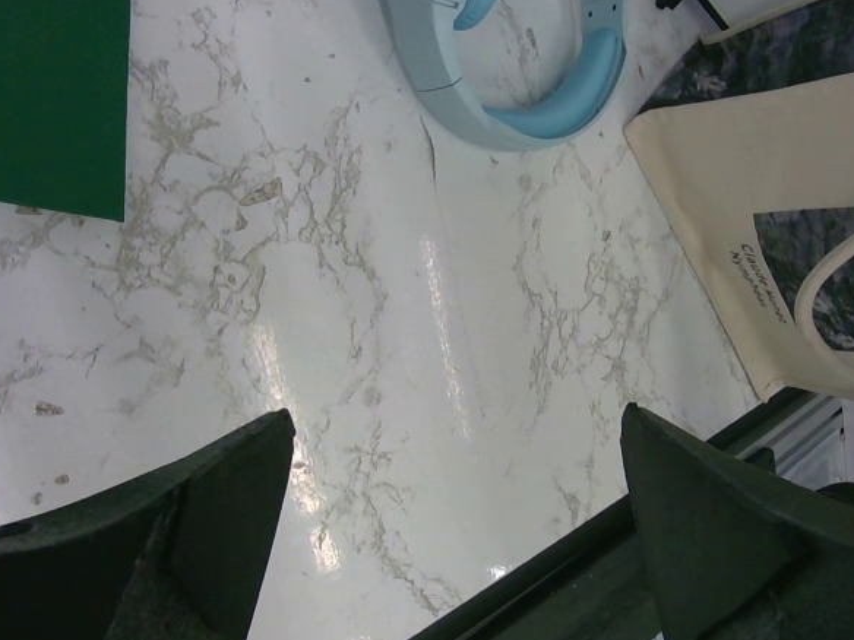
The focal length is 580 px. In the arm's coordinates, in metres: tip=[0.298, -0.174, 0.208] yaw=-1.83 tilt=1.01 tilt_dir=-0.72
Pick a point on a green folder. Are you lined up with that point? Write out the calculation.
Green folder: at (57, 53)
Where the gripper would land if lowered straight down: (247, 379)
Error right in the image ≈ -0.083 m
Error up in the image ≈ 0.147 m
Image right, in the arm's axes = (cos(yaw), sin(yaw)) = (cos(-1.83), sin(-1.83)) = (-0.256, -0.967)
Image up, in the arm's axes = (-sin(yaw), cos(yaw)) = (0.967, -0.256)
Move = error right · image right + error up · image up = -0.083 · (-0.256, -0.967) + 0.147 · (0.967, -0.256) = (0.163, 0.043) m
Target = tip + move = (0.298, -0.174) + (0.163, 0.043) = (0.461, -0.131) m
Length of the move = √(0.163² + 0.043²) = 0.169 m
Lined up (within 0.02 m)? 0.169 ≥ 0.02, so no
